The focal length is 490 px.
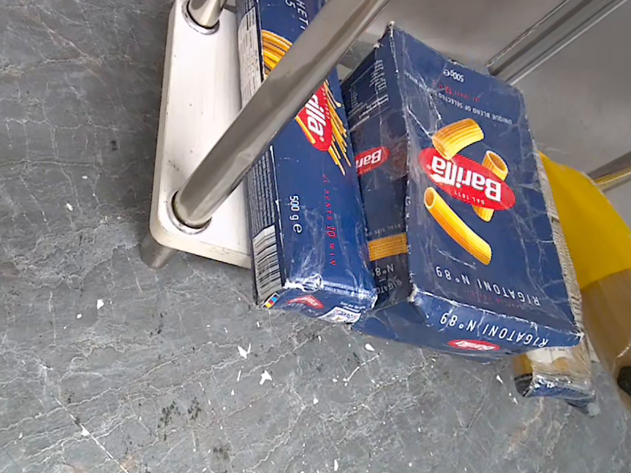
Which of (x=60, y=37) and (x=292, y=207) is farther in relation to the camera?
(x=60, y=37)

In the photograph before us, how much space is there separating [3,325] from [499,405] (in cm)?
44.6

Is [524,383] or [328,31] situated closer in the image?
[328,31]

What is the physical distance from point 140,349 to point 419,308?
0.174 metres

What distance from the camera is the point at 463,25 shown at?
2.407 ft

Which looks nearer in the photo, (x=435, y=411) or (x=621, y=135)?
(x=435, y=411)

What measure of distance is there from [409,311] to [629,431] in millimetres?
452

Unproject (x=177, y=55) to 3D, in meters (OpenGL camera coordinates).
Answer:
(-0.100, 0.120, -0.346)

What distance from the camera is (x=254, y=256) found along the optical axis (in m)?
0.303

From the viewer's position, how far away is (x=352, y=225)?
12.56 inches

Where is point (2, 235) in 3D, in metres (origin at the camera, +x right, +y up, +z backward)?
(-0.200, 0.002, -0.278)

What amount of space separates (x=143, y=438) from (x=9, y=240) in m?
0.147

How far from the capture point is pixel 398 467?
16.04 inches

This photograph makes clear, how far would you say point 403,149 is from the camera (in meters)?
0.341

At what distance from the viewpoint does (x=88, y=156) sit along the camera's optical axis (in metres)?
0.341

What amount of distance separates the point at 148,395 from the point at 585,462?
46.2 centimetres

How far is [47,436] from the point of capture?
25.1 cm

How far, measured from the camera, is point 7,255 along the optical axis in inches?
10.84

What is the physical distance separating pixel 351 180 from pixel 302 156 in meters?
0.040

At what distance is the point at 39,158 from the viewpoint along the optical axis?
0.315m

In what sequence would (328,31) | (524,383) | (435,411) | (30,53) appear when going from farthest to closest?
(435,411), (524,383), (30,53), (328,31)

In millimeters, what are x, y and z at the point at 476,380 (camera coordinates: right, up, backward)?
(143, -129, -507)

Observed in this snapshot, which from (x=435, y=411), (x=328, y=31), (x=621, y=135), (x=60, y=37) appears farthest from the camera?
(x=621, y=135)
